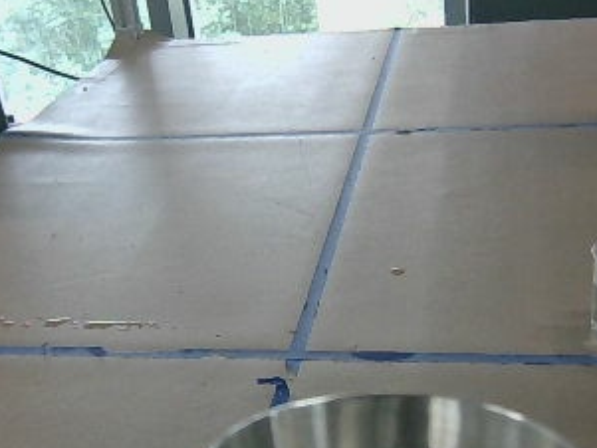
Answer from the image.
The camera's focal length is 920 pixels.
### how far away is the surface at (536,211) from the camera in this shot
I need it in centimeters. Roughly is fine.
The camera is 74 centimeters from the surface at (536,211).

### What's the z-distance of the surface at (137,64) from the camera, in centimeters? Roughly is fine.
The depth is 126 centimeters.

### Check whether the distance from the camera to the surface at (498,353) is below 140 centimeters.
Yep

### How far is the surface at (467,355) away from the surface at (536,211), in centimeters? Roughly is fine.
About 22 centimeters, straight-line.

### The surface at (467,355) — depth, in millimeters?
I'd say 570 millimeters.

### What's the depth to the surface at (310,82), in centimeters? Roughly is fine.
112 centimeters or so.

